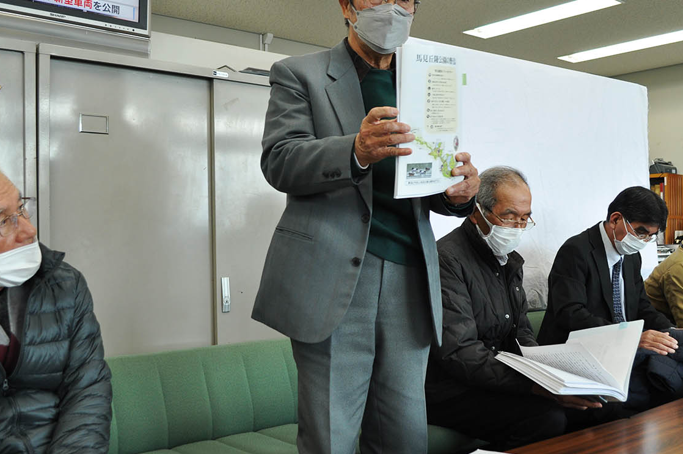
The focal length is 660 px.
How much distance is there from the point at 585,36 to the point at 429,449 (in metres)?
6.77

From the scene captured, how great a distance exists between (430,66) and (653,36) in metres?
7.53

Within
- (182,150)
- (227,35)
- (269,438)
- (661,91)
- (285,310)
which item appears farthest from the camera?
(661,91)

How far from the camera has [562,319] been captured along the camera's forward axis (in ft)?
9.03

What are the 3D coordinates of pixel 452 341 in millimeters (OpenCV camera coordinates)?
(369, 381, 2191)

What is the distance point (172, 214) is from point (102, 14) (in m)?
1.05

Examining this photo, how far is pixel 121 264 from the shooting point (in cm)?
310

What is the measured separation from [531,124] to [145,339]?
243cm

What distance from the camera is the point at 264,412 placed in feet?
8.26

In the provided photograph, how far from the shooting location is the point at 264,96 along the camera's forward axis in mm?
3557

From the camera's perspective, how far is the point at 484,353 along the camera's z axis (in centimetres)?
215

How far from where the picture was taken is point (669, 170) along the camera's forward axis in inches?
335

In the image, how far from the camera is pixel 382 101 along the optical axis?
1.59 m

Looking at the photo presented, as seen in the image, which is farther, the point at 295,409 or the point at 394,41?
the point at 295,409

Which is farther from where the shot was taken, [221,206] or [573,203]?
[573,203]

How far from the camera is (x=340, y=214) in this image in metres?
1.49

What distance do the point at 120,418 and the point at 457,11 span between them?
5.88m

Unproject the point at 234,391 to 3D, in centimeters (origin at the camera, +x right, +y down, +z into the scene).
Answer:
(-40, 61, 244)

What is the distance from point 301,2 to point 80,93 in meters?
4.03

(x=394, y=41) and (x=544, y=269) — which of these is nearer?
(x=394, y=41)

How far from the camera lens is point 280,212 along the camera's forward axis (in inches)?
141

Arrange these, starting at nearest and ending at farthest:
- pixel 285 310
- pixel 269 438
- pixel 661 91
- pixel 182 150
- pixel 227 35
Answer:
pixel 285 310 → pixel 269 438 → pixel 182 150 → pixel 227 35 → pixel 661 91

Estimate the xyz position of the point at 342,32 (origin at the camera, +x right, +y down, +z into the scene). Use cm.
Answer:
(1, -229, 788)
